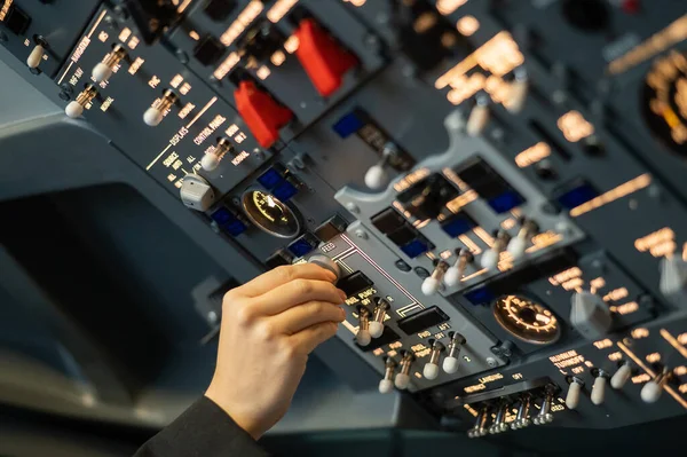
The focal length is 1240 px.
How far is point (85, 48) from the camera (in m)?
1.240
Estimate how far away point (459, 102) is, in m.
1.051
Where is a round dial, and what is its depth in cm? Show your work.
Location: (668, 101)
Opposite edges: (666, 55), (671, 150)
Size in pixels = √((671 − 666)² + (150 − 55)²) = 95 px
Actual size ≈ 7.5 cm
Distance = focal length × actual size / size in pixels = 1240 × 7.5 / 95 = 97.9 cm
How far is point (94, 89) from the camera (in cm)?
127.1
